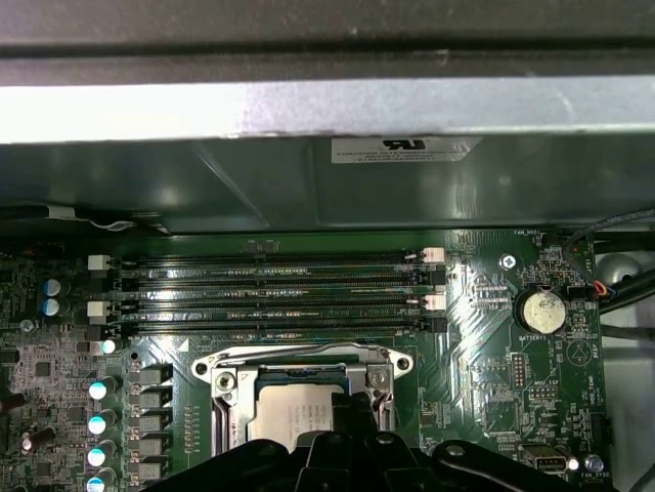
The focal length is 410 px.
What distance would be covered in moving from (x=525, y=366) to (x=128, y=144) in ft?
0.646

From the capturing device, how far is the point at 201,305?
19.0 centimetres

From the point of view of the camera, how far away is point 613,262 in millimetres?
211

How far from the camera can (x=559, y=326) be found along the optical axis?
18.6cm

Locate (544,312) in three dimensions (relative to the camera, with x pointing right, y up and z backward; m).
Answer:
(0.101, -0.028, -0.186)

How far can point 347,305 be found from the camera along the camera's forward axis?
19.0 centimetres

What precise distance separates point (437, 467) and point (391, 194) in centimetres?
7.7

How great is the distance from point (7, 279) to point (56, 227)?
1.87 inches

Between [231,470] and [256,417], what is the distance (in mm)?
89

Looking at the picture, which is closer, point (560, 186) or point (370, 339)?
point (560, 186)

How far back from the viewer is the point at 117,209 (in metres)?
0.152

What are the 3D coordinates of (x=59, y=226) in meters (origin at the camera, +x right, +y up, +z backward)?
(-0.116, 0.011, -0.173)

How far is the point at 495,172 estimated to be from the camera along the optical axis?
10.2 cm

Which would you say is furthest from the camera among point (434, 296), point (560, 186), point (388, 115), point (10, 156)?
point (434, 296)

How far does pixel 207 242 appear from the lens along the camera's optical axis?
0.193 metres

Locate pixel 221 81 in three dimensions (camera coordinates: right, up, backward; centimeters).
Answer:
(-1.2, 1.9, -4.6)

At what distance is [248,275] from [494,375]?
126 mm

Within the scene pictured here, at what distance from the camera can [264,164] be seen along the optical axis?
0.094 m

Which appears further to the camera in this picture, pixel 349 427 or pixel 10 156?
pixel 349 427

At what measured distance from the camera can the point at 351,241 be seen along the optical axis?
19.3 centimetres

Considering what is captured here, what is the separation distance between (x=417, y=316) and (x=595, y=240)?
0.109m

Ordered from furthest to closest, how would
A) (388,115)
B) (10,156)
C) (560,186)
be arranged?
1. (560,186)
2. (10,156)
3. (388,115)

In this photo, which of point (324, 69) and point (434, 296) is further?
point (434, 296)
